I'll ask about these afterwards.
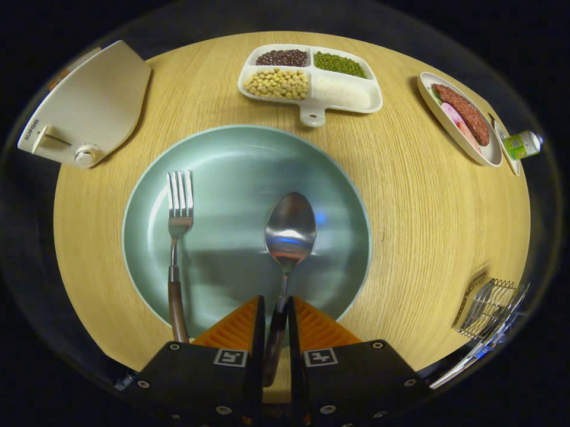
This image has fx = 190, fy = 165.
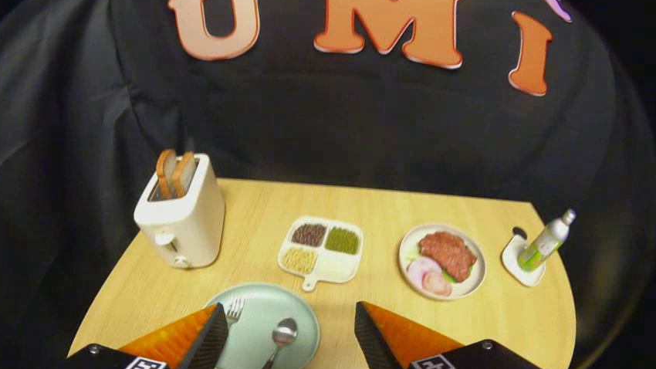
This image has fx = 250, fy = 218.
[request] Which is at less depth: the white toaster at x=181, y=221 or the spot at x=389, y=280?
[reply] The white toaster at x=181, y=221.
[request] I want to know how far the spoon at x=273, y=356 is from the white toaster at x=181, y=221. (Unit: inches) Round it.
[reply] Approximately 11 in.
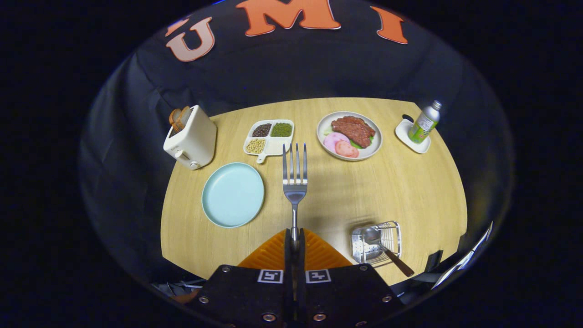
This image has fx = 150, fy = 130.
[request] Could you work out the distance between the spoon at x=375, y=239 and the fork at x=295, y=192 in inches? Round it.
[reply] Approximately 10 in.
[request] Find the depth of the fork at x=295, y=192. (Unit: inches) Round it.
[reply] Approximately 6 in.
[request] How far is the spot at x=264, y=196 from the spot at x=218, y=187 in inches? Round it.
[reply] Approximately 6 in.
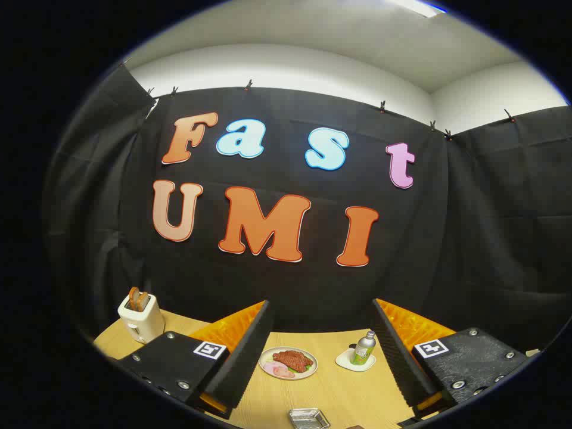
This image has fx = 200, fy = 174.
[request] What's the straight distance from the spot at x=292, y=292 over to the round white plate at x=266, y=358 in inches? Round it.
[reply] Approximately 15 in.
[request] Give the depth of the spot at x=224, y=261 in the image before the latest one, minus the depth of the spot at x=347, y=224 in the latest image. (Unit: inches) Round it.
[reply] -20 in.
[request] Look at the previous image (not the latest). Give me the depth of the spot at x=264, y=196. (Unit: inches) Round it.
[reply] Approximately 15 in.
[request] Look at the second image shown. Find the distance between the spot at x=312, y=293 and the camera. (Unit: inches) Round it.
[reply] Approximately 16 in.
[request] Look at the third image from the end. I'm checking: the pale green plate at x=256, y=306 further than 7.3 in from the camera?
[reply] Yes.
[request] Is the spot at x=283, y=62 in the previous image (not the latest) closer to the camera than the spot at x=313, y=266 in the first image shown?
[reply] No.
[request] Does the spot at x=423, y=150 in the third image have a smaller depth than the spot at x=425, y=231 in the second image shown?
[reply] Yes.
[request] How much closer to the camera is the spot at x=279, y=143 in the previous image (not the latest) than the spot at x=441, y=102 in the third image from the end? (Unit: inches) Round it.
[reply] 5 in.
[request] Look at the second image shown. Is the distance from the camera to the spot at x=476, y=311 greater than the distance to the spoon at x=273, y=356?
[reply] Yes.
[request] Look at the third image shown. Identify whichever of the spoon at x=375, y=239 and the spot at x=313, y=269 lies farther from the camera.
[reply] The spoon at x=375, y=239.
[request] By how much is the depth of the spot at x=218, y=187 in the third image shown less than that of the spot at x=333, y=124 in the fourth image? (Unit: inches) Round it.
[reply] 17 in.
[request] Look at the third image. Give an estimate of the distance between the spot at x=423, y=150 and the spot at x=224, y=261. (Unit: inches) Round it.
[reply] Approximately 28 in.
